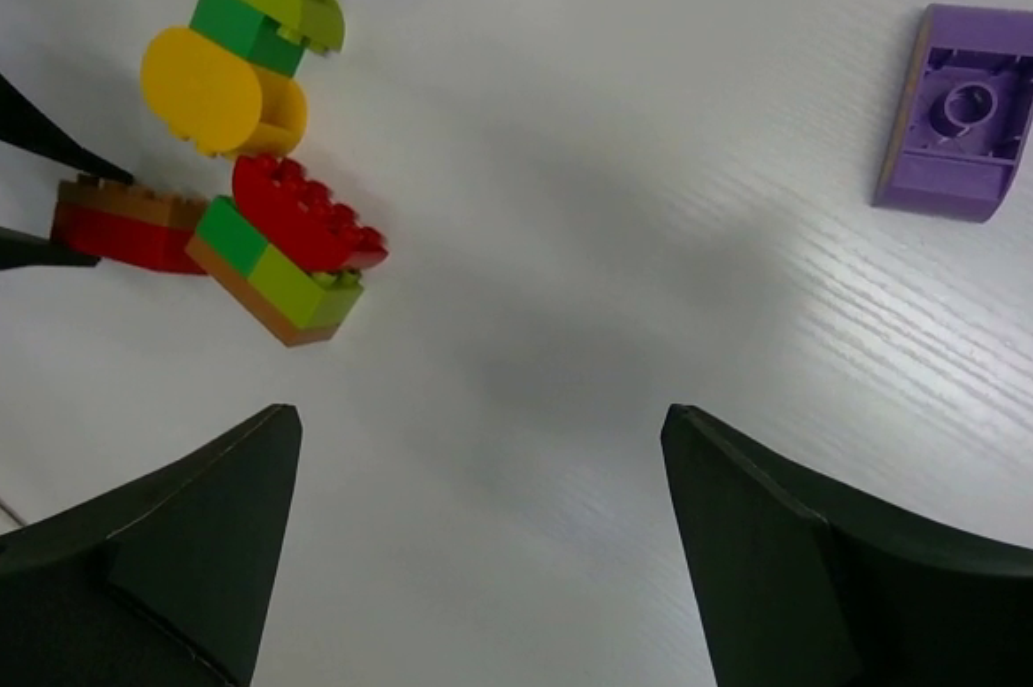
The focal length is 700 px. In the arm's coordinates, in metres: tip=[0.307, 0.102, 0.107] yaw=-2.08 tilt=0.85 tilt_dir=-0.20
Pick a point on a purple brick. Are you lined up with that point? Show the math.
Purple brick: at (963, 108)
Going straight down, the gripper lands at: (591, 359)
Gap right in the picture ~ 0.115 m
Gap up in the picture ~ 0.080 m
Picture right, in the arm's axes = (cos(yaw), sin(yaw)) = (cos(-2.08), sin(-2.08)) = (-0.487, -0.873)
Picture up, in the arm's axes = (-sin(yaw), cos(yaw)) = (0.873, -0.487)
Move = gap right * picture right + gap up * picture up = 0.115 * (-0.487, -0.873) + 0.080 * (0.873, -0.487) = (0.014, -0.139) m
New position = tip + move = (0.307, 0.102) + (0.014, -0.139) = (0.321, -0.037) m
Distance to move = sqrt(0.014**2 + (-0.139)**2) = 0.140 m
Lined up (within 0.02 m)? 0.140 >= 0.02, so no
